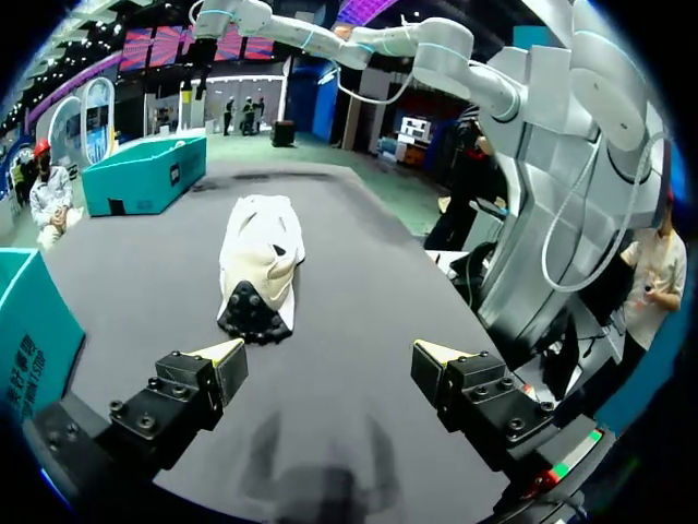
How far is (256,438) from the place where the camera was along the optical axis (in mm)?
153

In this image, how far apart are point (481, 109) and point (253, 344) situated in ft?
2.540

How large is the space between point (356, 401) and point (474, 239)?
1.234 metres

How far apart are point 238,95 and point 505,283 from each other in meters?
7.139

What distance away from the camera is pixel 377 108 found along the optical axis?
5.144 meters

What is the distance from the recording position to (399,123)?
17.324 feet

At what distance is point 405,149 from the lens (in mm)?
5394

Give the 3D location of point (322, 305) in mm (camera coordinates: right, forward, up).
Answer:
(-26, 313, -60)

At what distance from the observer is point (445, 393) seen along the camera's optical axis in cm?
7.5

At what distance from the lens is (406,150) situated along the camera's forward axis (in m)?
5.393

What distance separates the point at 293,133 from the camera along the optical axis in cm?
476.2

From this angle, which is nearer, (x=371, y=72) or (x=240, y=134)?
(x=371, y=72)

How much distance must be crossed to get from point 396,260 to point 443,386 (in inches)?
14.67

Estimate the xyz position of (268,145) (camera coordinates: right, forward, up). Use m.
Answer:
(-1.761, 4.909, 2.807)

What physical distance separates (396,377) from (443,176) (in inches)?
218.81

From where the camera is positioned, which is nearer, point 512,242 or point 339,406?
point 339,406

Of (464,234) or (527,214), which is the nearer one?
(527,214)

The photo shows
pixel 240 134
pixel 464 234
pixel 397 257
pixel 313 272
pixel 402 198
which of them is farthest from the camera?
pixel 240 134

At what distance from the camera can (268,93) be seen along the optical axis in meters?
4.931

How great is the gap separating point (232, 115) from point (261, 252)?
7.013m

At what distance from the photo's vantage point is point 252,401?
0.184 metres

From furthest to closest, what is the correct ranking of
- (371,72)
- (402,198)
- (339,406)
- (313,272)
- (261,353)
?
(371,72) → (402,198) → (313,272) → (261,353) → (339,406)

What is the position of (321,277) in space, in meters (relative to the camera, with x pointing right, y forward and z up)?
(-0.032, 0.360, -0.025)
